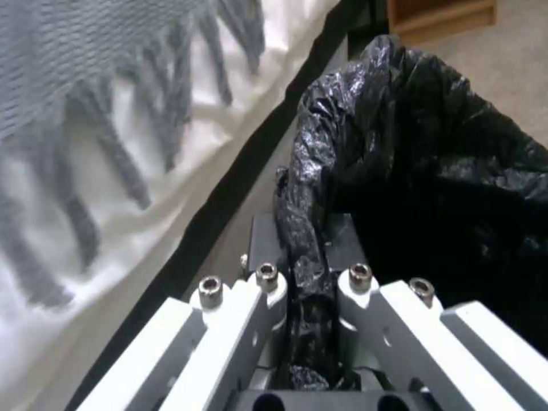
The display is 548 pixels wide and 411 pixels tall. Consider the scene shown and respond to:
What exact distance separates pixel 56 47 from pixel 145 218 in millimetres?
124

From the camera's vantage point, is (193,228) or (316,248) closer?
(316,248)

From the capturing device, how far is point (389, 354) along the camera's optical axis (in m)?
0.086

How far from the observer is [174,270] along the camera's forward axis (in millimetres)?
370

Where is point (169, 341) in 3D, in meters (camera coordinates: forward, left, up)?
(0.080, 0.031, -0.029)

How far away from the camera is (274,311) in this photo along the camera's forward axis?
10.1 cm

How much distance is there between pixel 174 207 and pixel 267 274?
0.757 feet

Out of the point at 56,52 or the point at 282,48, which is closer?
the point at 56,52

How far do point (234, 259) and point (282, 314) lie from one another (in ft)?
1.380

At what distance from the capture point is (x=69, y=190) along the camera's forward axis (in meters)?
0.214

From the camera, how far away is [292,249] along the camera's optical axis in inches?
4.47

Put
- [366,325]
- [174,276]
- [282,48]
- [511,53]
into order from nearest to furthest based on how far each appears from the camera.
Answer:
[366,325], [174,276], [282,48], [511,53]

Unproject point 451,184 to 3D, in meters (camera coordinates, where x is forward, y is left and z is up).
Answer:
(0.174, -0.110, 0.011)

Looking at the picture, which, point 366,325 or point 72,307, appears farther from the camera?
point 72,307

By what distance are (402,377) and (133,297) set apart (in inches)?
11.12

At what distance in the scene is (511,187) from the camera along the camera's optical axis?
0.537 feet

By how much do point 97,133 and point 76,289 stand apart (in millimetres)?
95

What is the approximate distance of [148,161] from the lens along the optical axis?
27.2 centimetres

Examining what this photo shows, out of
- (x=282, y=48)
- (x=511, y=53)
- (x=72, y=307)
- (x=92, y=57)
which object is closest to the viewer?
(x=72, y=307)

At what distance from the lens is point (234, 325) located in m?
0.081

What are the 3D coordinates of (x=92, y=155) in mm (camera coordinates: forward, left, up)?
(228, 151, 32)

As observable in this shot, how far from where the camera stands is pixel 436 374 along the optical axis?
0.067m
